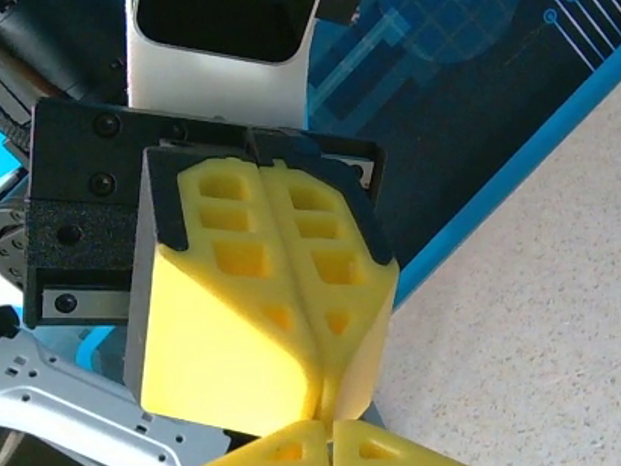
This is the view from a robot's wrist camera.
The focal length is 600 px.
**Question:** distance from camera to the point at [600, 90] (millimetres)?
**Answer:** Approximately 735 millimeters

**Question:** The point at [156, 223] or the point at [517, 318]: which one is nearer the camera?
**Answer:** The point at [156, 223]

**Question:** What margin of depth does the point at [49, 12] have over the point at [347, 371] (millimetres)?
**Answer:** Approximately 100 millimeters

